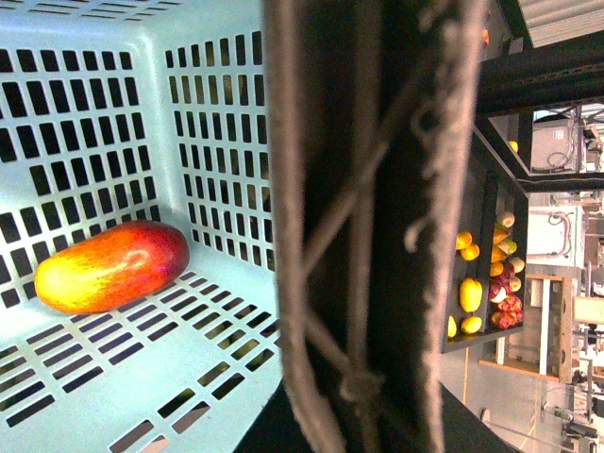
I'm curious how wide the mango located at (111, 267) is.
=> 5.6cm.
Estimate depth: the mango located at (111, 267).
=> 27.1cm.
